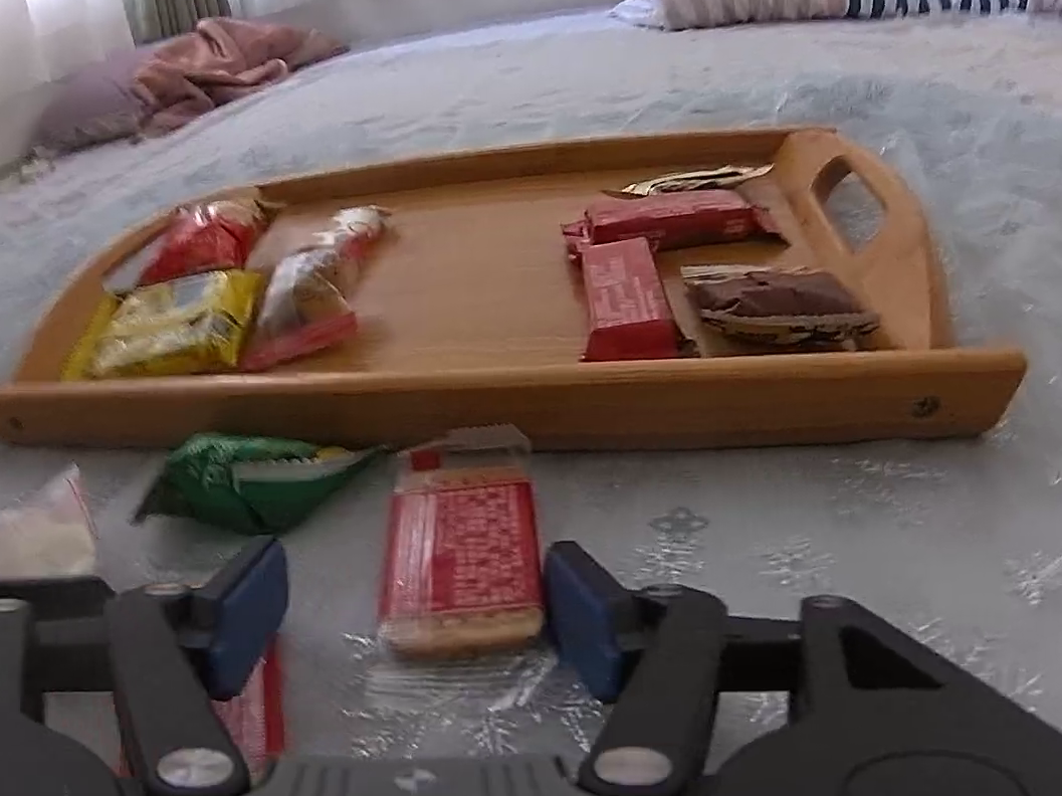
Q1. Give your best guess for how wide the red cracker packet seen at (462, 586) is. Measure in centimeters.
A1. 3.3 cm

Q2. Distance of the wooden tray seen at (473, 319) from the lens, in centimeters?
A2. 27.8 cm

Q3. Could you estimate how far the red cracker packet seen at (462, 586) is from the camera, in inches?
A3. 6.0 in

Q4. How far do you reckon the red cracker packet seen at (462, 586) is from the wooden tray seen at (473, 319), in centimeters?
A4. 14.2 cm

